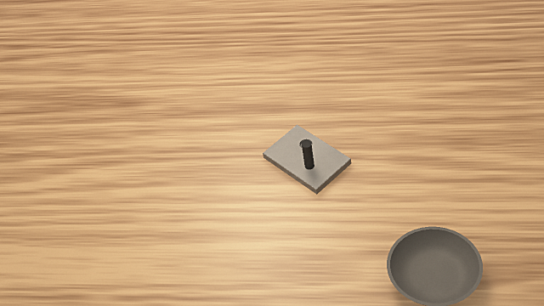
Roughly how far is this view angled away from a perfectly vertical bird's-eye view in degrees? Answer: 42
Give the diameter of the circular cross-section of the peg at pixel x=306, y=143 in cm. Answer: 1
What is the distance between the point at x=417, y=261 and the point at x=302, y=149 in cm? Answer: 18
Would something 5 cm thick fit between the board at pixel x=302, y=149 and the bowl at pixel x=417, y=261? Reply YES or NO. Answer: YES
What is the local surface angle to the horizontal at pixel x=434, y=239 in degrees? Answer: 46
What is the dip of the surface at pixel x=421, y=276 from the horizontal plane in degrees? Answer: 0
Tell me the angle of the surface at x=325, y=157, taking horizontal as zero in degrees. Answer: 0
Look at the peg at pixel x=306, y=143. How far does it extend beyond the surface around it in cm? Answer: 3
